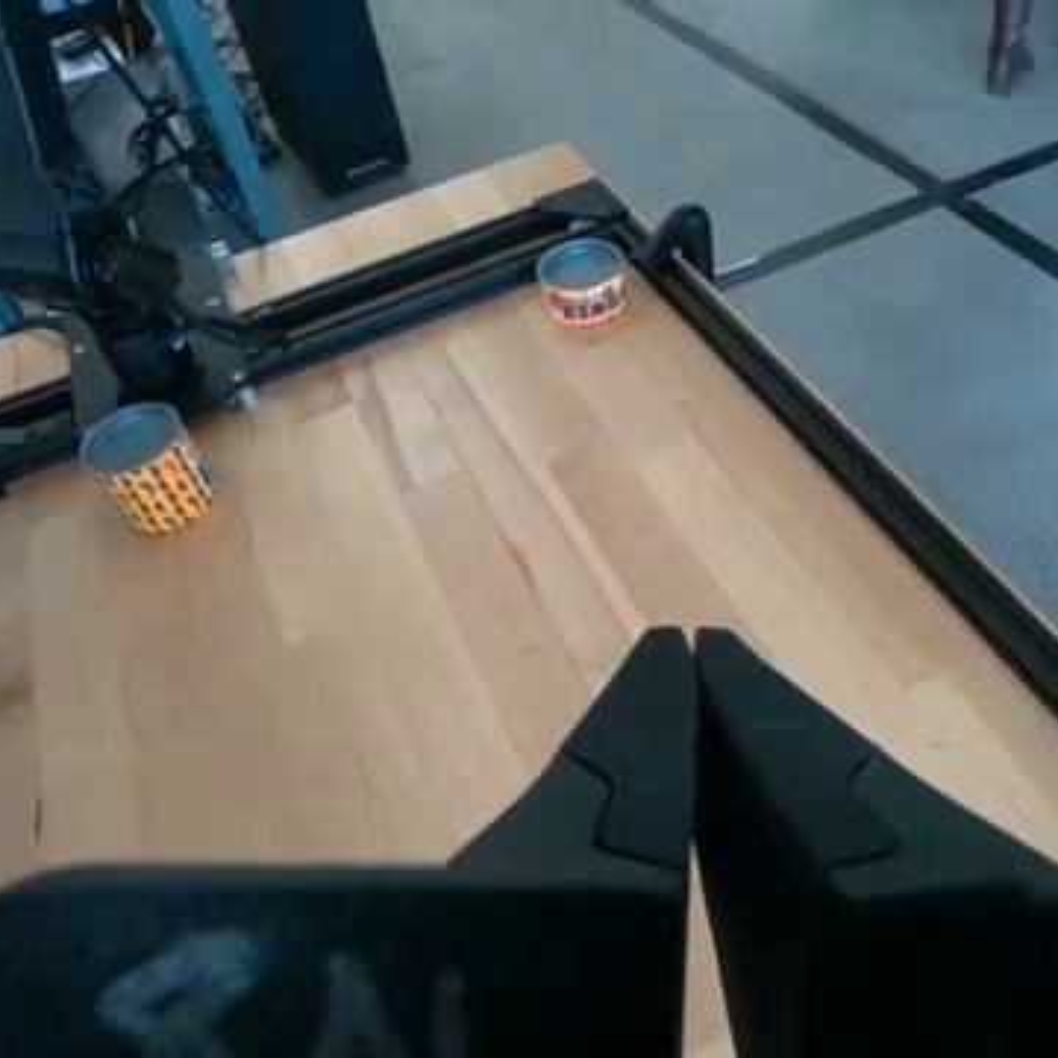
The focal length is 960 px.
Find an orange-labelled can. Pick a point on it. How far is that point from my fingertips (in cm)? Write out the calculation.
Where the fingertips would meet: pixel (683, 680), depth ~ 10.9 cm
Orange-labelled can: pixel (151, 474), depth ~ 59.4 cm
Ahead = object depth - fingertip depth = 59.4 - 10.9 = 48.5 cm
Right of the fingertips ~ -28.5 cm
Down from the fingertips ~ -4.6 cm
Straight-line distance = sqrt(ahead**2 + right**2 + down**2) = sqrt(48.5**2 + (-28.5)**2 + (-4.6)**2) = 56.4 cm
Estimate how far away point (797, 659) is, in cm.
50.0
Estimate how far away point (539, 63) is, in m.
3.056
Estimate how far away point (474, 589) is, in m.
0.561
